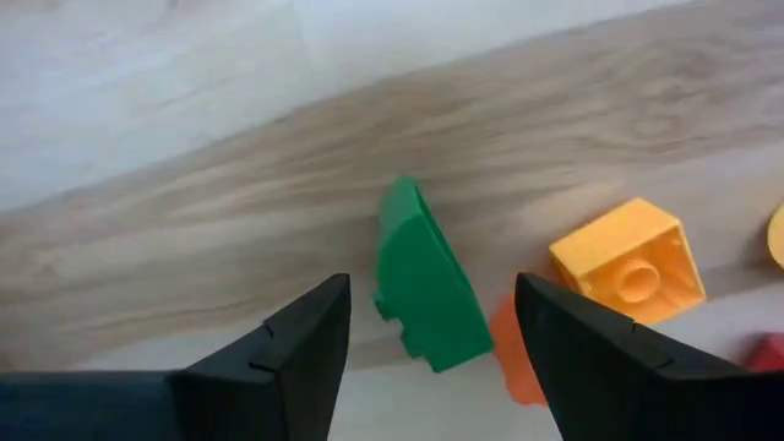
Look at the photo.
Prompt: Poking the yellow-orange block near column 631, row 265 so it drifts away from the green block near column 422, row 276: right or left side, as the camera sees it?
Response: left

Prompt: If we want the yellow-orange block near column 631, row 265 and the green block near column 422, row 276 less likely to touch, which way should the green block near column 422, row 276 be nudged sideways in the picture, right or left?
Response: left

